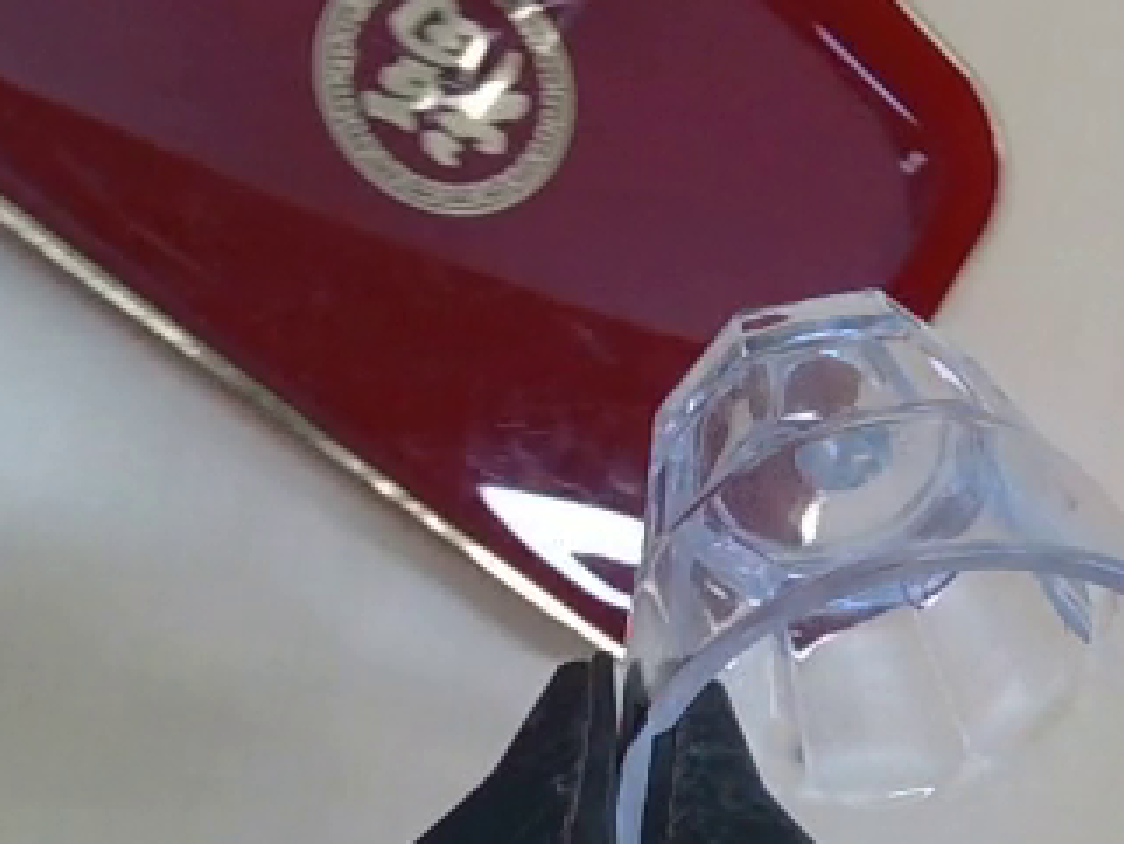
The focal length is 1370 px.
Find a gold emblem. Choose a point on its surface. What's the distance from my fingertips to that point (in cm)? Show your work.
Where the fingertips would meet: pixel (645, 695), depth ≈ 14.9 cm
Gold emblem: pixel (446, 85), depth ≈ 28.6 cm
Ahead = object depth - fingertip depth = 28.6 - 14.9 = 13.7 cm
Right of the fingertips ≈ -4.7 cm
Down from the fingertips ≈ -11.2 cm
Distance = sqrt(ahead^2 + right^2 + down^2) = sqrt(13.7^2 + (-4.7)^2 + (-11.2)^2) = 18.3 cm
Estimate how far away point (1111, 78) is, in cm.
37.2
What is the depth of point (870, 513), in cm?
14.5
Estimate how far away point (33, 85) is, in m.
0.249
